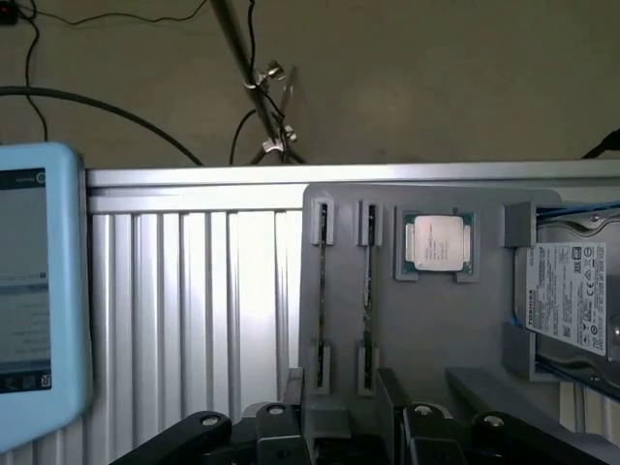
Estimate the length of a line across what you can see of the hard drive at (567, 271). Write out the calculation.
Real size ≈ 10.3 cm
Edge pixels: (567, 214), (567, 377)
Size in pixels = 377 − 214 = 163 px
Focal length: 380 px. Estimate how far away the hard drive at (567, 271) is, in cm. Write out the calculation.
Depth = focal length × real size / size in pixels = 380 × 10.3 / 163 = 24.0 cm
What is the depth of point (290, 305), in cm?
31.4
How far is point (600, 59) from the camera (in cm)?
118.4
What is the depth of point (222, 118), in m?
1.171
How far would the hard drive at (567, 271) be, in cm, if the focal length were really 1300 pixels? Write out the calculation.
Depth = focal length × real size / size in pixels = 1300 × 10.3 / 163 = 82.1 cm
